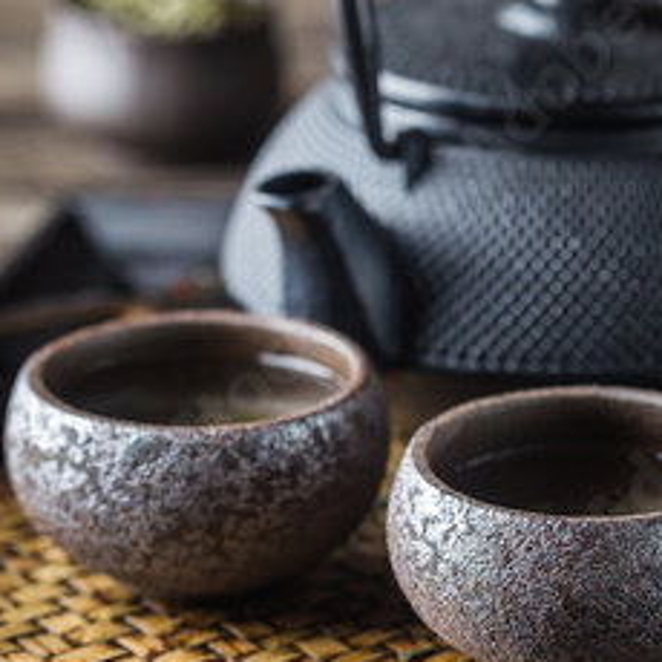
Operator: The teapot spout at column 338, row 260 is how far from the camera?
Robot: 0.625 metres
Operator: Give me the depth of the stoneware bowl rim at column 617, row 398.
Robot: 0.574 metres
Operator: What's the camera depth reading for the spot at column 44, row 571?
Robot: 0.603 metres
